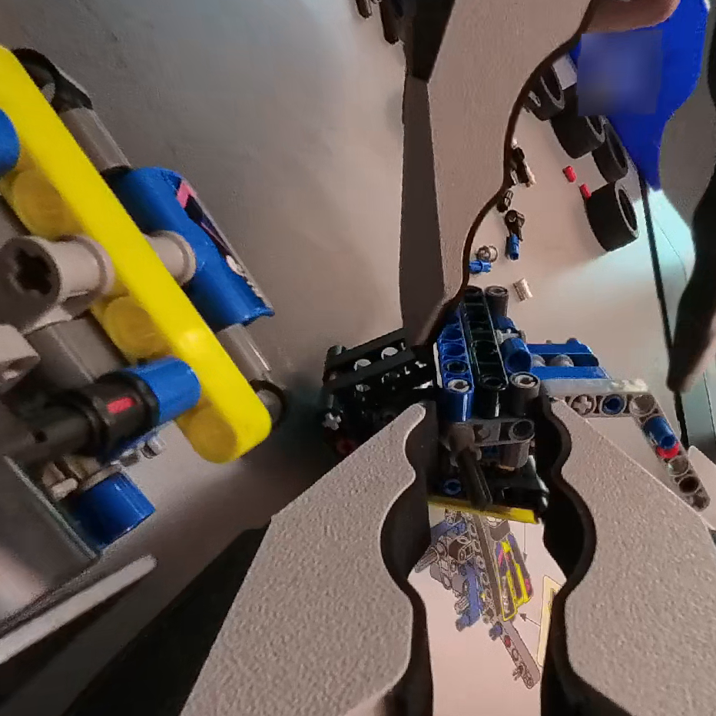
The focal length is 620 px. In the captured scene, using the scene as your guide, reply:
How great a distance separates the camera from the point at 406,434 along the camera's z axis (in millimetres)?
116

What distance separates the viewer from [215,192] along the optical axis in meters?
0.191

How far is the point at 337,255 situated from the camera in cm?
21.9

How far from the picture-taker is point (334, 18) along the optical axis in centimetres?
27.0

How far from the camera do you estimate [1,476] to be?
0.188 ft

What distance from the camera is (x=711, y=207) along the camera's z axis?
148 millimetres

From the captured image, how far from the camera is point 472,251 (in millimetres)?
292

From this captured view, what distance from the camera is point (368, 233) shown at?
0.236 meters

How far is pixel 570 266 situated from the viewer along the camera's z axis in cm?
37.9
